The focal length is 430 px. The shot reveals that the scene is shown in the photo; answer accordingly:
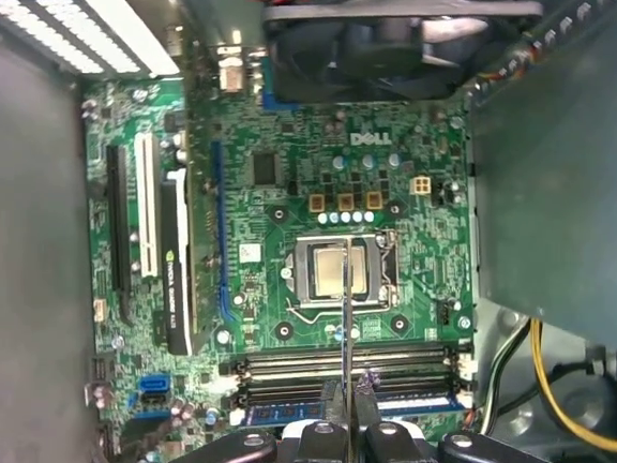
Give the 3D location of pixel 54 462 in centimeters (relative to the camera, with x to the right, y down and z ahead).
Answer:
(-13.5, 12.3, 22.7)

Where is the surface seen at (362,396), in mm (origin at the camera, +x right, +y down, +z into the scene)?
(18, 55, 142)

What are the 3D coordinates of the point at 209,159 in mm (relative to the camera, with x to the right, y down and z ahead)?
(-56, -41, 241)

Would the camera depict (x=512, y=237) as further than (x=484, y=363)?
No

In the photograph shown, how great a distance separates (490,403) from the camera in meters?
0.272

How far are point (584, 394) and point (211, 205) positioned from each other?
286 mm

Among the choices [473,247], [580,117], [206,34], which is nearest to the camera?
[580,117]

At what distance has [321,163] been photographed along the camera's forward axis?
27.5cm

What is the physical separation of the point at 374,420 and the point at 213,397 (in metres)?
0.177

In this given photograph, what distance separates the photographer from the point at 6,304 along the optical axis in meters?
0.201

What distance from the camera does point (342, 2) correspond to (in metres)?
0.131

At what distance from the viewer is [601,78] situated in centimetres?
16.2

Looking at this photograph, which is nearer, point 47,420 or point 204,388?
point 47,420

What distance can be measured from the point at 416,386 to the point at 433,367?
1.7cm

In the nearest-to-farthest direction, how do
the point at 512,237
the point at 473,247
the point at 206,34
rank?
1. the point at 206,34
2. the point at 512,237
3. the point at 473,247

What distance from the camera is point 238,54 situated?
24.6 centimetres

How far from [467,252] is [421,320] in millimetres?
55

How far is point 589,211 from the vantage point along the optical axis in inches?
6.80

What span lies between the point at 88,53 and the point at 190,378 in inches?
7.85

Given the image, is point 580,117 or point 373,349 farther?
point 373,349

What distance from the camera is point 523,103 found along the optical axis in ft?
0.726

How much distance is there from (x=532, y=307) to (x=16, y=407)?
0.262 meters

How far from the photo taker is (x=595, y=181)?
0.554 ft
